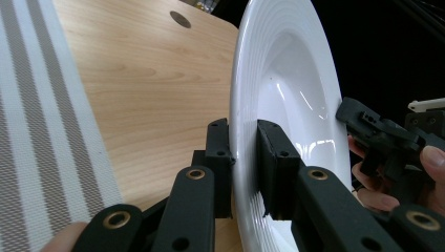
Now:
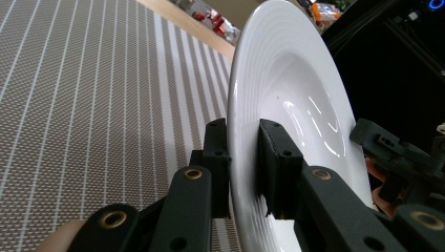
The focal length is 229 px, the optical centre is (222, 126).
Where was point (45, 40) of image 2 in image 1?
out of view
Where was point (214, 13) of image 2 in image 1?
out of view
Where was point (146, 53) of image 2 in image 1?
out of view
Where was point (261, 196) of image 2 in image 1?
moved
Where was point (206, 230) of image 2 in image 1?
on the gripper
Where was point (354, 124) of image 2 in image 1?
moved
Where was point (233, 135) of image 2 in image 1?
moved
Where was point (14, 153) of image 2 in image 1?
out of view
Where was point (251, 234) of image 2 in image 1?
moved
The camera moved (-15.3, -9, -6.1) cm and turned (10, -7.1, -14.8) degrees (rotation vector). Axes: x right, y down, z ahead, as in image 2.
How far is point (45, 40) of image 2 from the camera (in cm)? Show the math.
Same point in image 1: out of view, so can't triangulate
Depth ≈ 17.8 cm
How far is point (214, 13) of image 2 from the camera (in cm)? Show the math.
Same point in image 1: out of view, so can't triangulate
Depth ≈ 248.7 cm
